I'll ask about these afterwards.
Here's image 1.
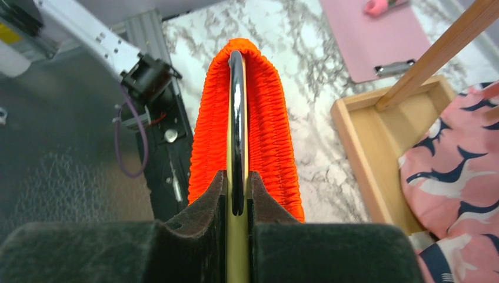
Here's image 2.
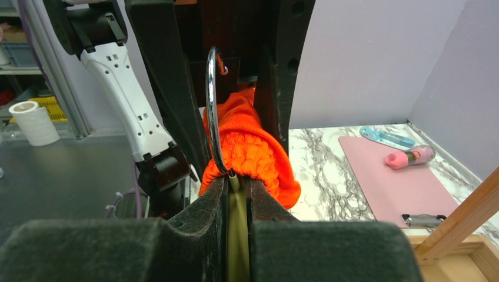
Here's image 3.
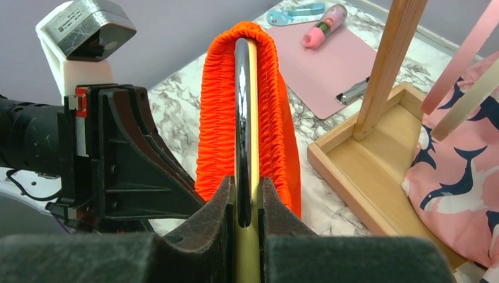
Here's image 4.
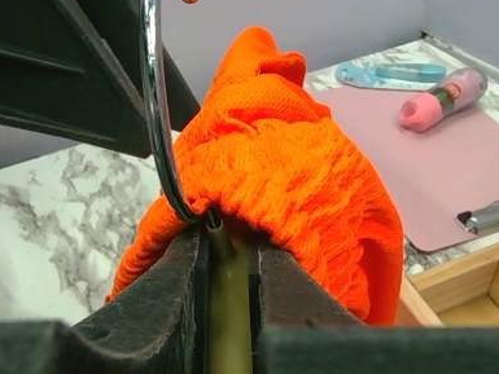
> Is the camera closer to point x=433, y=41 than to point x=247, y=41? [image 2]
Nope
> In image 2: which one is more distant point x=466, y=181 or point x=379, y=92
Point x=379, y=92
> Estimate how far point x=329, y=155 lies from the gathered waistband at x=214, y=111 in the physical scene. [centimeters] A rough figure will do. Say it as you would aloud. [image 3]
Thirty-seven centimetres
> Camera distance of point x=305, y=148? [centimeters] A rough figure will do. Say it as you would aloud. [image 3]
Fifty-seven centimetres
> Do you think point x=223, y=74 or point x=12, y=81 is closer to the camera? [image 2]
Point x=223, y=74
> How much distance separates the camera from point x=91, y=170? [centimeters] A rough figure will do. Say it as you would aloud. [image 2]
Sixty centimetres
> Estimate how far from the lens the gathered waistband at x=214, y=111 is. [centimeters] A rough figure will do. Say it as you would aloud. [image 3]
Twenty-three centimetres
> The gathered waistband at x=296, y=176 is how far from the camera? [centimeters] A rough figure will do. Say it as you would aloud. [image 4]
Thirteen centimetres
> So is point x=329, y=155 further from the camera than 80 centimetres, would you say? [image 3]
Nope
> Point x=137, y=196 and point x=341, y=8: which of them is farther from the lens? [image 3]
Point x=341, y=8
